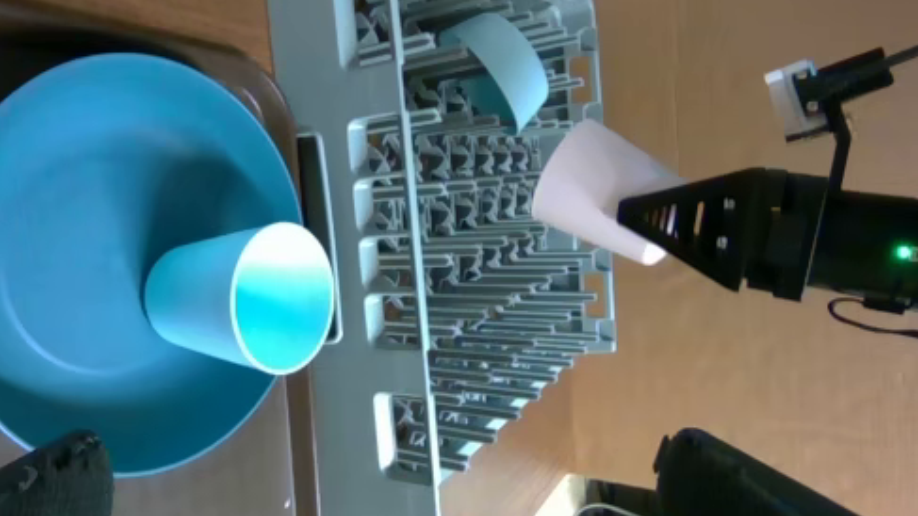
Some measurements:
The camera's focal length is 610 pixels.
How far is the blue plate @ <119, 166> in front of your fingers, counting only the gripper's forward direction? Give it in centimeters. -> 24.4 cm.
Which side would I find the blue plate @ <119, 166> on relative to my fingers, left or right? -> Left.
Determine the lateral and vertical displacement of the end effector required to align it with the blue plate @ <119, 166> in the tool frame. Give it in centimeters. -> Left by 14.1 cm; down by 3.5 cm.
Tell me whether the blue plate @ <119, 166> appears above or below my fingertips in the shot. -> Above.
